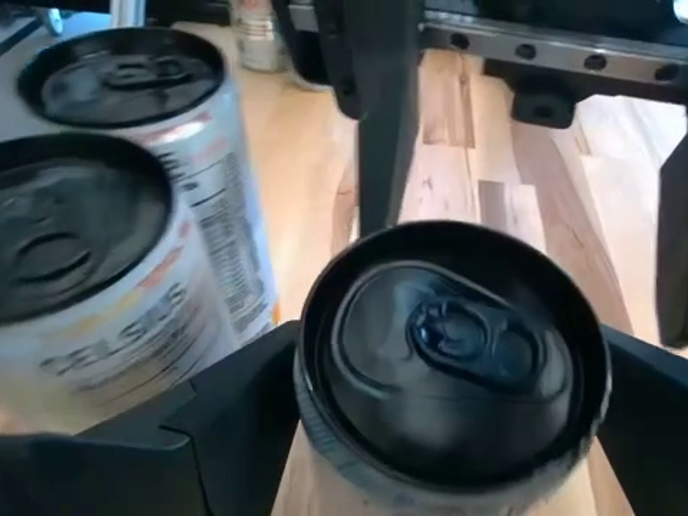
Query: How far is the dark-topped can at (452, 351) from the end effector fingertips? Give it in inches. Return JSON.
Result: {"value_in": 1.0}
